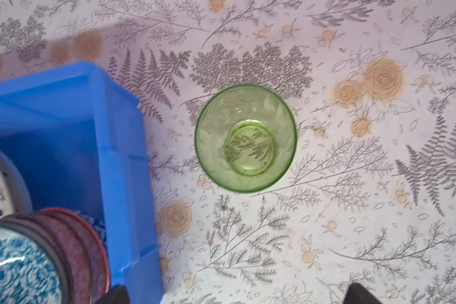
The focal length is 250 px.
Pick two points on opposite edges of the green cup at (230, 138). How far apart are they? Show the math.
True size: about 8.2 cm
Edge pixels: (195, 138), (296, 138)
Size in the image = 296 - 195 = 101 px
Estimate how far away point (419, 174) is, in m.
0.267
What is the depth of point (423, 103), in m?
0.272
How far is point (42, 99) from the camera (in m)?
0.243
